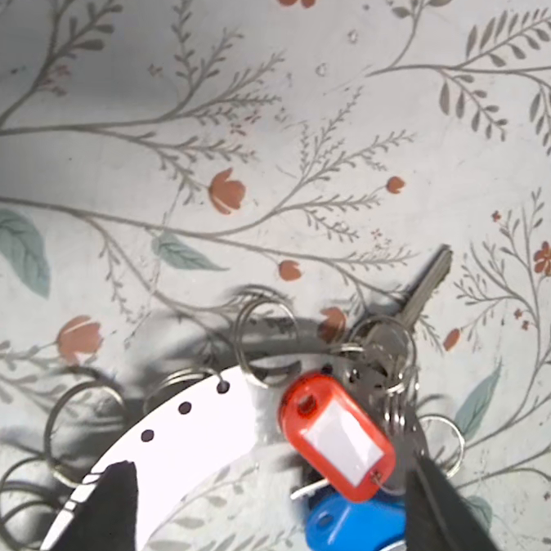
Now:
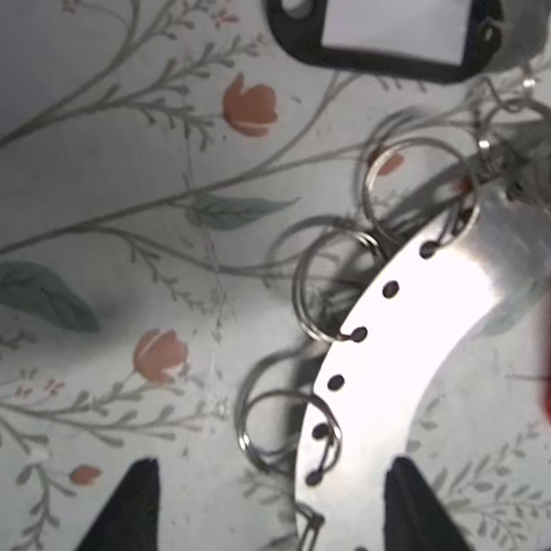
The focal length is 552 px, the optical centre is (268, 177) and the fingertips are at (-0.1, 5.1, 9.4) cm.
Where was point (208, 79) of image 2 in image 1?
[210, 160]
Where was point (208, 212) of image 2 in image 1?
[167, 247]
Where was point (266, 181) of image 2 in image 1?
[214, 246]
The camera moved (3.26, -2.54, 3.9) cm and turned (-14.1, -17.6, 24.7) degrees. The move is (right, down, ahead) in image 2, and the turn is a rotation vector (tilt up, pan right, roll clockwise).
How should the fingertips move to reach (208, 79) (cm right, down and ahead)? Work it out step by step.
In image 1: (210, 160)
Lens distortion: small
With the camera's turn undone = (210, 160) rotated by (14.1, 17.6, -24.7) degrees = (345, 12)
Parallax in x = 345 - 208 = 137 px
Pixels from centre = 345 - 268 = 77 px
Depth = (focal length * move right - pixels from centre * move ahead) / parallax = (552 * 3.26 - 77 * 3.9) / 137 = (1799.52 - 300.3) / 137 = 1499.22 / 137 = 10.9 cm
Right of the camera = (x - centre x) * depth / focal length = (208 - 268) * 10.9 / 552 = -1.2 cm
Down from the camera = (y - centre y) * depth / focal length = (79 - 177) * 10.9 / 552 = -1.9 cm
Offset = (right, down, depth) - fingertips = (-1.2, -1.9, 10.9) - (-0.1, 5.1, 9.4) = (-1.1, -7.0, 1.5) cm
If I closed now, would that point be between the fingertips? no
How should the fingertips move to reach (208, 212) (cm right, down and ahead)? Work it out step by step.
In image 1: (167, 247)
Lens distortion: small
With the camera's turn undone = (167, 247) rotated by (14.1, 17.6, -24.7) degrees = (343, 113)
Parallax in x = 343 - 208 = 135 px
Pixels from centre = 343 - 268 = 75 px
Depth = (focal length * move right - pixels from centre * move ahead) / parallax = (552 * 3.26 - 75 * 3.9) / 135 = (1799.52 - 292.5) / 135 = 1507.02 / 135 = 11.2 cm
Right of the camera = (x - centre x) * depth / focal length = (208 - 268) * 11.2 / 552 = -1.2 cm
Down from the camera = (y - centre y) * depth / focal length = (212 - 177) * 11.2 / 552 = 0.7 cm
Offset = (right, down, depth) - fingertips = (-1.2, 0.7, 11.2) - (-0.1, 5.1, 9.4) = (-1.1, -4.4, 1.8) cm
If I closed now, would that point be between the fingertips? no
